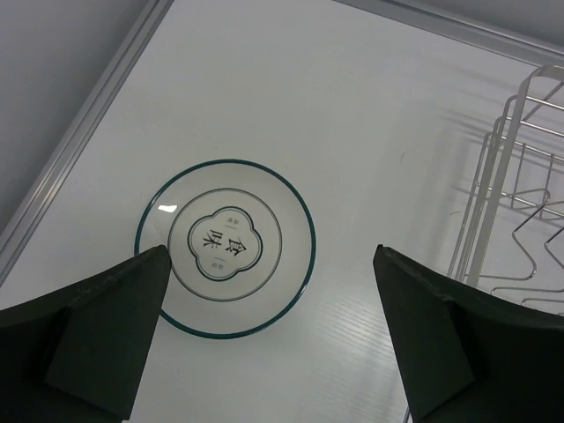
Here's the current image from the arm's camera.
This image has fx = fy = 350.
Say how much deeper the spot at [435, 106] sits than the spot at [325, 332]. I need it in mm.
73 mm.

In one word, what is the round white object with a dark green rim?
Plate

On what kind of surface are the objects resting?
A plain, pale, flat tabletop

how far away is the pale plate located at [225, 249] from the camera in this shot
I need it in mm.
360 mm.

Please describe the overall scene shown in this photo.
A round white plate with a dark green rim and a flower-shaped emblem bearing dark characters lies on a pale surface. A white wire rack stands at the right side, and two black gripper fingers extend into view from the lower corners. A metallic edging strip runs along the left side of the surface.

